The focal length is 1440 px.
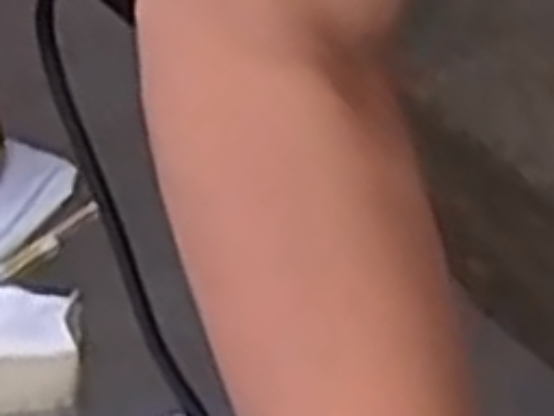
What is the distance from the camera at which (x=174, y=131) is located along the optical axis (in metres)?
0.345

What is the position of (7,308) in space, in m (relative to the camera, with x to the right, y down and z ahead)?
(-0.117, 0.044, 0.636)

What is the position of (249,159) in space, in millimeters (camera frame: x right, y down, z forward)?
(-6, -11, 330)

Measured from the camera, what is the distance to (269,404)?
0.331 meters

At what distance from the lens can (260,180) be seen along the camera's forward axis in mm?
330

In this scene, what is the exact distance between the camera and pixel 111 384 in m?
0.596

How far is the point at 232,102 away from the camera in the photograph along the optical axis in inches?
13.03

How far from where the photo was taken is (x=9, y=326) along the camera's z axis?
62.7cm

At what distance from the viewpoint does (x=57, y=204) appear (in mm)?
684

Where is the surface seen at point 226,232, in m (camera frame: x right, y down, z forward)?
(-0.012, 0.006, 0.337)

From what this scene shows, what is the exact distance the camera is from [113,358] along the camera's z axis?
60.4 centimetres

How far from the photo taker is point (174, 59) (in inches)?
13.49
